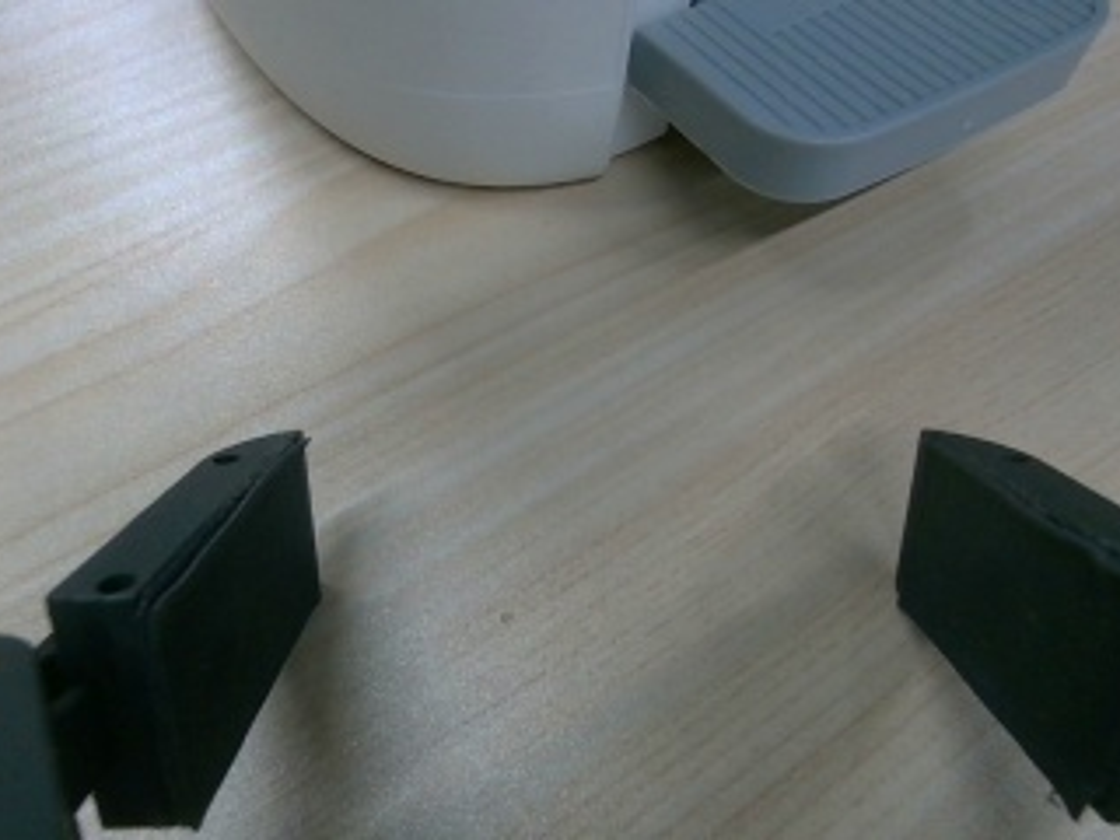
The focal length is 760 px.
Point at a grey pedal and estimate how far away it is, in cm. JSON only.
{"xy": [876, 82], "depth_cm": 11.0}
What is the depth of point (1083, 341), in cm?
13.0
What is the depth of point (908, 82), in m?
0.110
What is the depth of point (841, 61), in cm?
11.2
